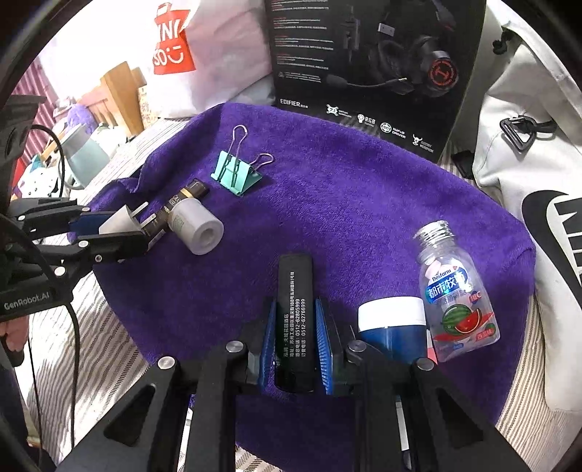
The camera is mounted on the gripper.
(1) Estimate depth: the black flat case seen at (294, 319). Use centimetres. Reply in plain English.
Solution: The estimated depth of the black flat case seen at (294, 319) from the camera is 11.3 cm.
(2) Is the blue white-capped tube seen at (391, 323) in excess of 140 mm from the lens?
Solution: No.
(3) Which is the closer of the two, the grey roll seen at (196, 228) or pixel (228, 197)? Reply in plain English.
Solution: Measured from the camera, the closer of the grey roll seen at (196, 228) and pixel (228, 197) is the grey roll seen at (196, 228).
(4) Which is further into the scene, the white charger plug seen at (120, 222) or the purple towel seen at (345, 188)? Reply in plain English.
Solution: Measured from the camera, the farther of the white charger plug seen at (120, 222) and the purple towel seen at (345, 188) is the purple towel.
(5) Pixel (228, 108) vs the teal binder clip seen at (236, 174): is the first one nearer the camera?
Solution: No.
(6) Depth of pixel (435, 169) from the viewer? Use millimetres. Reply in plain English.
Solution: Looking through the camera, pixel (435, 169) is about 137 mm away.
